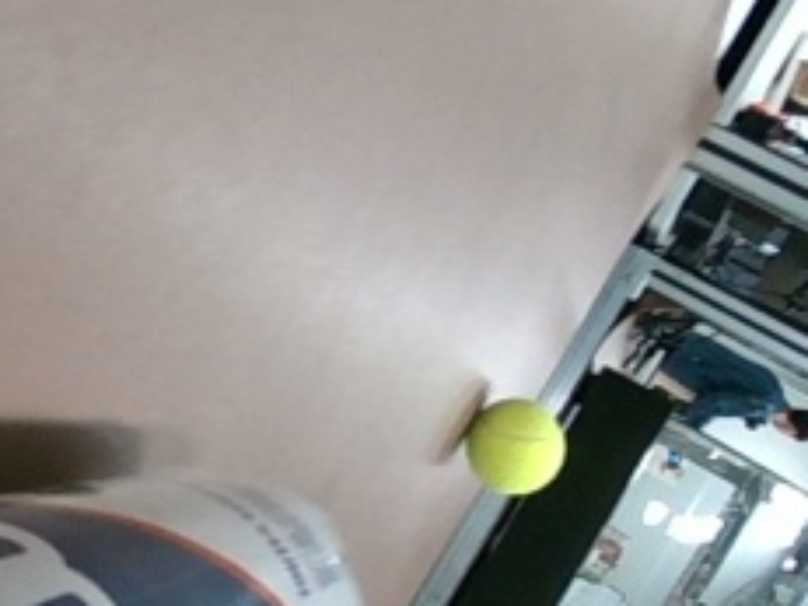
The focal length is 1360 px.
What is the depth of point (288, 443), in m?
0.472
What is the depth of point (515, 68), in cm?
47.8
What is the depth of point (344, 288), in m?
0.425
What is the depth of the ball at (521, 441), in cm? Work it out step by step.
Real size ≈ 6.9 cm
Opposite edges: (483, 480), (550, 413)
Size in the image = √((550 − 483)² + (480 − 413)²) = 95 px
Depth = focal length × real size ÷ size in the image = 1360 × 6.9 ÷ 95 = 98.8 cm
